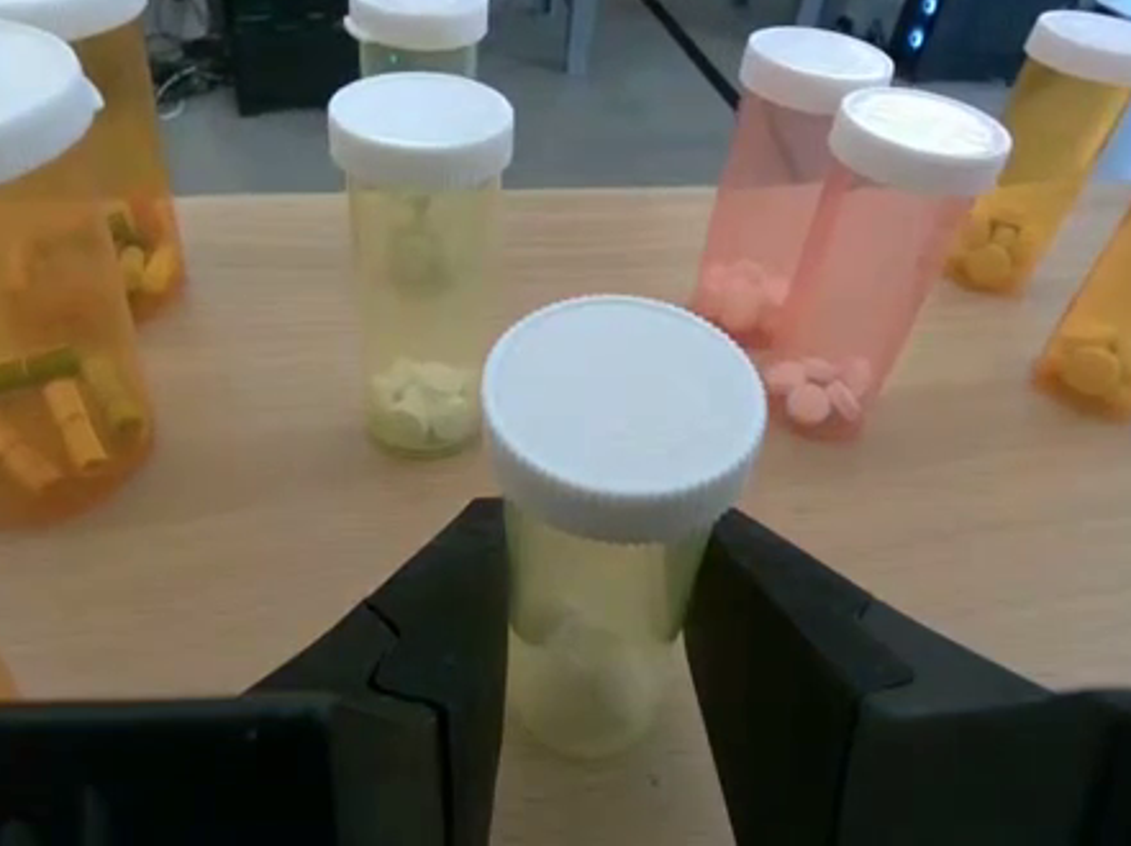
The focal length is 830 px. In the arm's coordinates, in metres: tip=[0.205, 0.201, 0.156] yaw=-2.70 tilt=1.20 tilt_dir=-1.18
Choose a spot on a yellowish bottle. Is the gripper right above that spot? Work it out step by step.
Yellowish bottle: at (619, 514)
Where the gripper would land: (588, 537)
Offset right in the image ≈ -0.005 m (measured parallel to the ground, though from here the point appears right of the landing spot)
Offset up in the image ≈ -0.022 m (measured parallel to the ground, though from here the point appears above the landing spot)
Image right, in the arm's axes = (cos(yaw), sin(yaw)) = (cos(-2.70), sin(-2.70)) = (-0.904, -0.427)
Image up, in the arm's axes = (-sin(yaw), cos(yaw)) = (0.427, -0.904)
Move = offset right × image right + offset up × image up = -0.005 × (-0.904, -0.427) + (-0.022) × (0.427, -0.904) = (-0.005, 0.022) m
Target = tip + move = (0.205, 0.201) + (-0.005, 0.022) = (0.200, 0.223) m
Length of the move = √((-0.005)² + 0.022²) = 0.023 m
Lined up (within 0.02 m)? 0.023 ≥ 0.02, so no
